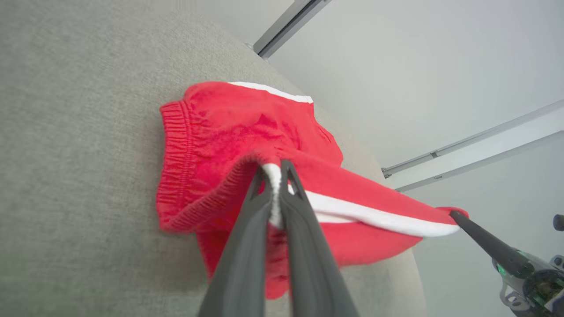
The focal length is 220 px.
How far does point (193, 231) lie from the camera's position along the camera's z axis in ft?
0.480

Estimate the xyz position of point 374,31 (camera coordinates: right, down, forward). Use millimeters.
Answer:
(273, -358, 621)

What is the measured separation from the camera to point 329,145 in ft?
1.222

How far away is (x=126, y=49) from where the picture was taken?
0.177 meters

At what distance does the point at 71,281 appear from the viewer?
0.341 ft

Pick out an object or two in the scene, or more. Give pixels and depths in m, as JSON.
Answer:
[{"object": "ribbed waistband", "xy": [174, 145], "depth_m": 0.163}]

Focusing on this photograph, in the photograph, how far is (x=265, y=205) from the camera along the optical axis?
76mm

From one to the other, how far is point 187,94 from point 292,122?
0.145 metres

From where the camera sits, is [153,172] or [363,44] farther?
[363,44]

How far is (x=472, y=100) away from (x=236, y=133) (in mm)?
1069

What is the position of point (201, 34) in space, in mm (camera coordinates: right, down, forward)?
(-101, -149, 268)

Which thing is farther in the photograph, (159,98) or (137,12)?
(137,12)

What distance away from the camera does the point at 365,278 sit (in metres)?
0.304

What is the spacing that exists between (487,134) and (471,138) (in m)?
0.064

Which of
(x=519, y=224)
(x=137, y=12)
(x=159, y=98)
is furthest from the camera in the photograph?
(x=519, y=224)

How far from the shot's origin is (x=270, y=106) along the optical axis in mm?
262

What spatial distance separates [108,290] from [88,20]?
198 mm

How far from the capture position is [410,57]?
2.274 feet
